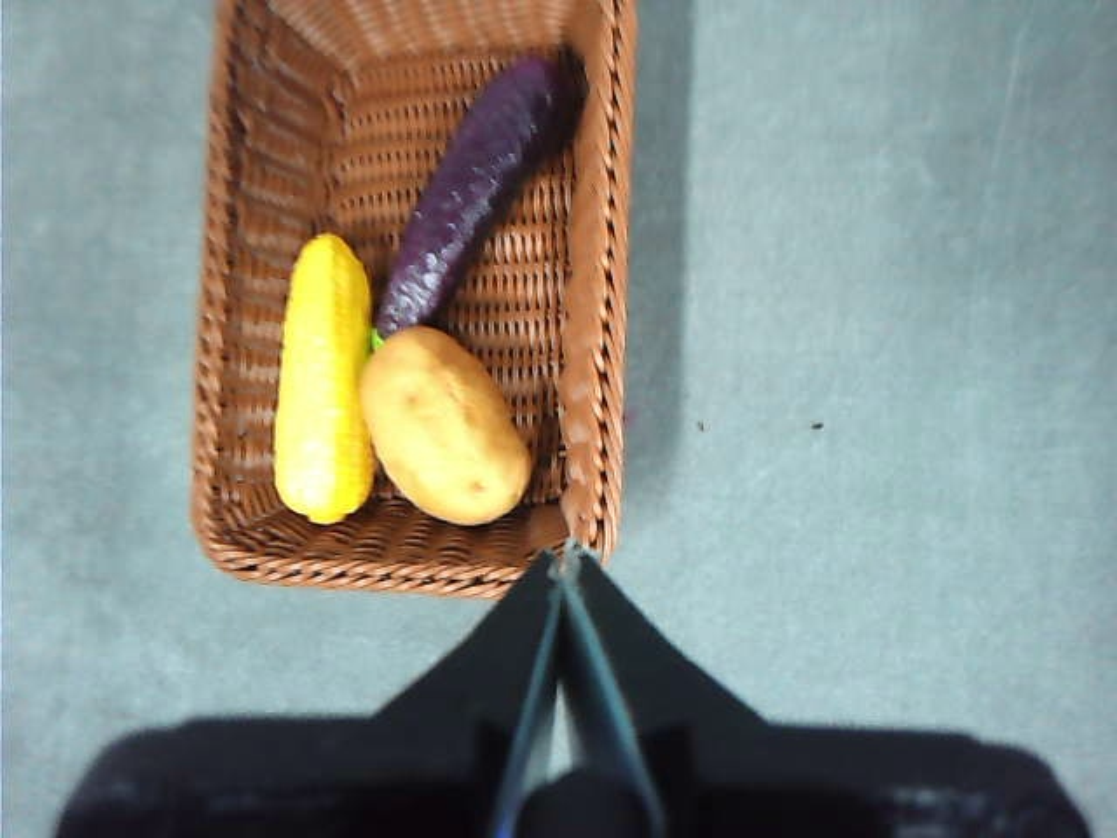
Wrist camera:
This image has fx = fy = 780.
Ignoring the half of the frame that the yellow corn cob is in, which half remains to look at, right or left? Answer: Right
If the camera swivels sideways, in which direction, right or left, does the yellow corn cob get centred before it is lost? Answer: Left
